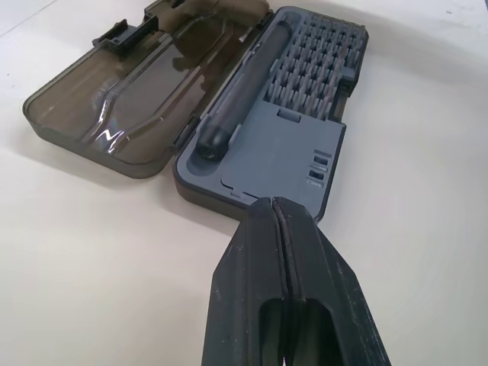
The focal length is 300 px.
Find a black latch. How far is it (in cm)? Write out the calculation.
Position in the image: (124, 36)
Endpoints: (119, 22), (134, 44)
Size in pixels = √((134 − 119)² + (44 − 22)²) = 27 px
Real size ≈ 1.9 cm
Depth = focal length × real size ÷ size in pixels = 300 × 1.9 ÷ 27 = 21.1 cm
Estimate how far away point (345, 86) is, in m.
0.210
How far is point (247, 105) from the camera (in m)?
0.176
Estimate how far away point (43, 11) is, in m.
0.231
